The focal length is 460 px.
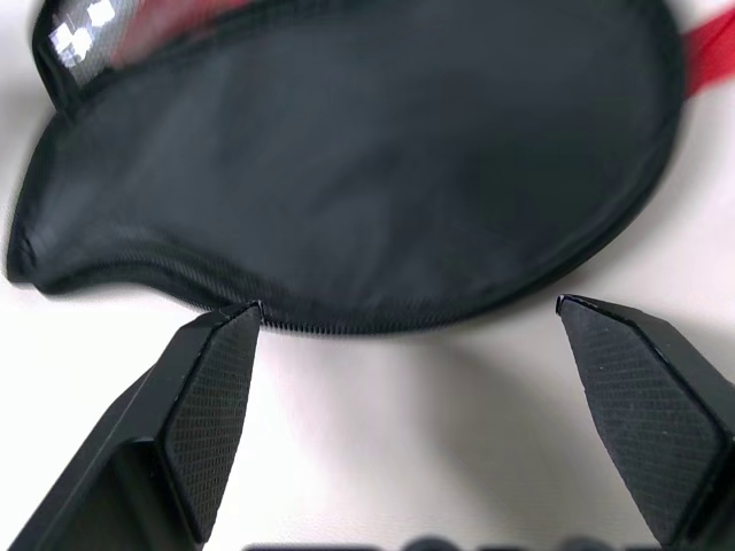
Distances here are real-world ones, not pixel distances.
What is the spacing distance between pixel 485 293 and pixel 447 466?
0.044m

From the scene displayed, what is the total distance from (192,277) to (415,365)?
0.082 metres

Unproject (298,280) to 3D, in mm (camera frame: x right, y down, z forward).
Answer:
(-19, 1, 136)

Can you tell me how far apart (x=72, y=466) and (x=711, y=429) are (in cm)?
8.2

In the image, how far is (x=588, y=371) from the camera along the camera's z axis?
0.092 meters

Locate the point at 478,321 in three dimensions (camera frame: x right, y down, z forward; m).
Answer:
(0.031, 0.012, 0.120)

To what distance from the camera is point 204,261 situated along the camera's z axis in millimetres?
155

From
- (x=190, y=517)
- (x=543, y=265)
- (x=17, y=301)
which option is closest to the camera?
(x=190, y=517)

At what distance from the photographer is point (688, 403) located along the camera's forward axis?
2.46 inches

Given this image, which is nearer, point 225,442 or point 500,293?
point 225,442

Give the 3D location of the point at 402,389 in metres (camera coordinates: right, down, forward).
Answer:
(0.011, 0.030, 0.121)

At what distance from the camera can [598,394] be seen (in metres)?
0.088

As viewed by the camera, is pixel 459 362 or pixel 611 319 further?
pixel 459 362

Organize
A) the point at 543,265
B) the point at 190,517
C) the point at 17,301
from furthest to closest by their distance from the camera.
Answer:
the point at 17,301 > the point at 543,265 > the point at 190,517

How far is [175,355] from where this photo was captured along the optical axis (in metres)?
0.072

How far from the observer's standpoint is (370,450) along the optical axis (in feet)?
0.389

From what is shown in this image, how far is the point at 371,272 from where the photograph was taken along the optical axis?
0.129m

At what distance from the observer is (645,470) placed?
0.236 feet

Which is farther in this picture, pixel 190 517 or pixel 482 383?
pixel 482 383

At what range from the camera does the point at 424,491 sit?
11.1 cm

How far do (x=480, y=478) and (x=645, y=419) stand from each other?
0.150ft
